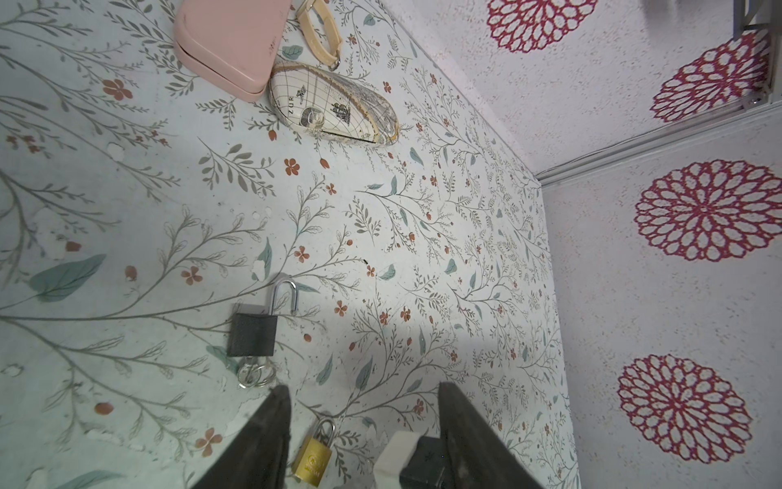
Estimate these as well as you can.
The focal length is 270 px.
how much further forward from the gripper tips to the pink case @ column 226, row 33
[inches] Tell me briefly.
Looks like 7.8 inches.
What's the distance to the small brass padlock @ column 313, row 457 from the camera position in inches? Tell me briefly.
Looks like 8.3 inches.
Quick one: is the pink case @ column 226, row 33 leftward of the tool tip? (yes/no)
yes
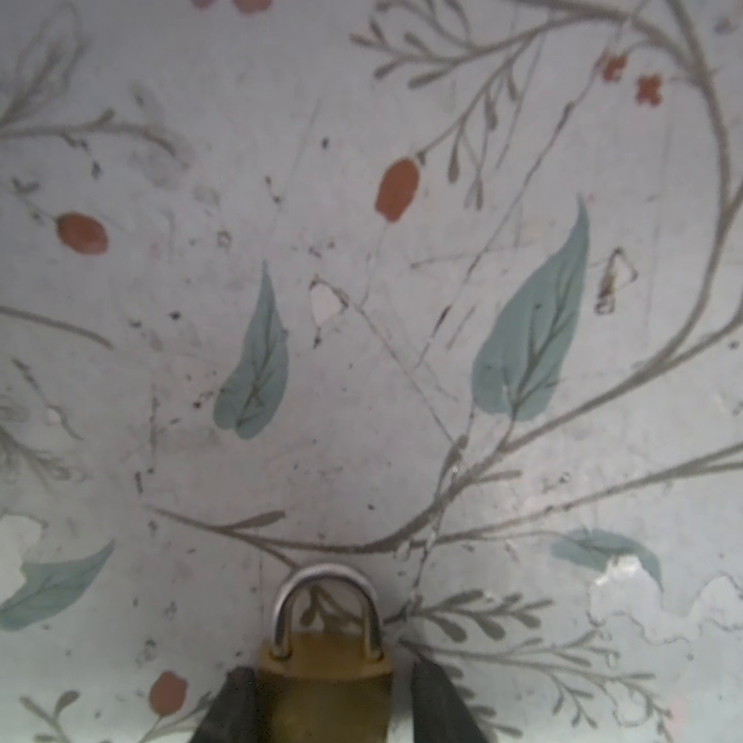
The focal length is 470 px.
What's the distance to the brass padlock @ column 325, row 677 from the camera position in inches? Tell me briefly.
Looks like 3.4 inches.
